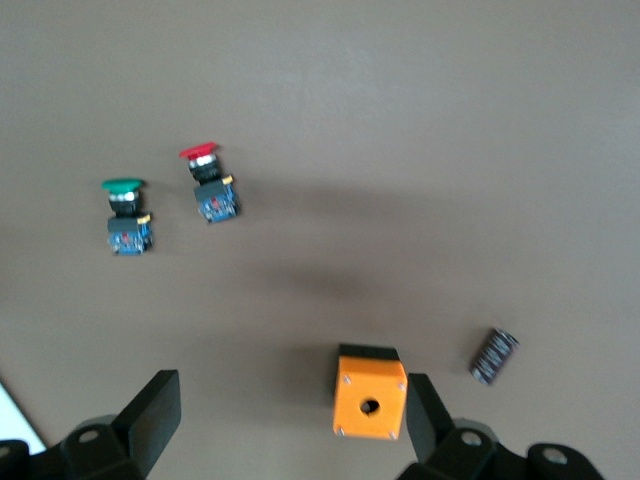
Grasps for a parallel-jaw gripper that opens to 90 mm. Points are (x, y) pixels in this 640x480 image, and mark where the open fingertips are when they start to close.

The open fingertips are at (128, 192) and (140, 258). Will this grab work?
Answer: No

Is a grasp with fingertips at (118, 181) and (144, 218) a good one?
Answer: No

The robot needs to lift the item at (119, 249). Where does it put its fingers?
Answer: [[108, 213], [160, 216]]

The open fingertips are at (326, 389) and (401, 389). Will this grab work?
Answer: Yes

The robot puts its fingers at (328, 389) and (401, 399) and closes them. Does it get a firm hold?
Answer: Yes

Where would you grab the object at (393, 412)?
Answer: [[326, 386], [403, 392]]

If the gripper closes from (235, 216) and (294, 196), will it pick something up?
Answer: No

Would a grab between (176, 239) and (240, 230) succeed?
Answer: No

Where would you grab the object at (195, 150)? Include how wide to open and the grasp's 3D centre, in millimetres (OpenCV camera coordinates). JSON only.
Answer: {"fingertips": [[189, 188], [242, 173]], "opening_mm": 59, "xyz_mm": [-113, -64, 409]}

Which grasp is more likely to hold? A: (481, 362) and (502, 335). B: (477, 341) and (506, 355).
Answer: B

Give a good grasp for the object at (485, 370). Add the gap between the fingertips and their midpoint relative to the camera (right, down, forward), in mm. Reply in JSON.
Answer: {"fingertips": [[463, 345], [511, 364]], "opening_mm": 67, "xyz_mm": [200, 137, 465]}

